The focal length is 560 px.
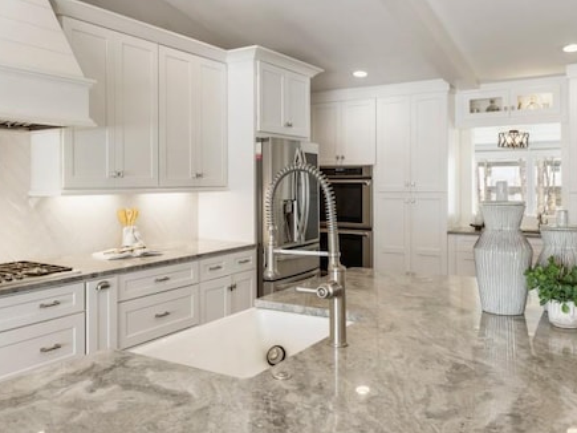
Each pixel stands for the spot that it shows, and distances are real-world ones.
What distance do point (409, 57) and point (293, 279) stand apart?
2.15 meters

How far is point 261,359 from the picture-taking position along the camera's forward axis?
192cm

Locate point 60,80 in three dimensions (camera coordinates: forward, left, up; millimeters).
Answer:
(2616, 1104, 658)

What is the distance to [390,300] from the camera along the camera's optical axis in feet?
6.78

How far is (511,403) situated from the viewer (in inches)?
45.2

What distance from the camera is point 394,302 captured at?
2046 mm

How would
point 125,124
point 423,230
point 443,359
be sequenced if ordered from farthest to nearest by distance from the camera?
point 423,230
point 125,124
point 443,359

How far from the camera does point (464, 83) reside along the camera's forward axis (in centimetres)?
544

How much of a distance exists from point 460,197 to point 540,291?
445 centimetres

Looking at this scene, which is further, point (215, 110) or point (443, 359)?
point (215, 110)

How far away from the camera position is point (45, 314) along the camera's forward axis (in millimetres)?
2567

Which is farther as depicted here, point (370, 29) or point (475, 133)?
point (475, 133)

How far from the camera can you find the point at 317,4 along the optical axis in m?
3.95

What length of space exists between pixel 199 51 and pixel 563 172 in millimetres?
3355

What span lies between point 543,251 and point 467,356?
1.95 feet

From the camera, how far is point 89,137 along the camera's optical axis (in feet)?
10.3

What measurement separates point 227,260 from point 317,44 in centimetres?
201

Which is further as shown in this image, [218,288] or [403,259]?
[403,259]

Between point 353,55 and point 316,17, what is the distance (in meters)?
0.77

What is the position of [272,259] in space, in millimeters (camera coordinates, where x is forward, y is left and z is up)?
(1539, 45, -117)

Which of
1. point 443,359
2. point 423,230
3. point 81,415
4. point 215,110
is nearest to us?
point 81,415

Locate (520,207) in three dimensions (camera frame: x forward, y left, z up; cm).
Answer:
(180, -71, 3)

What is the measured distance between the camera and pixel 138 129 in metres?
3.46
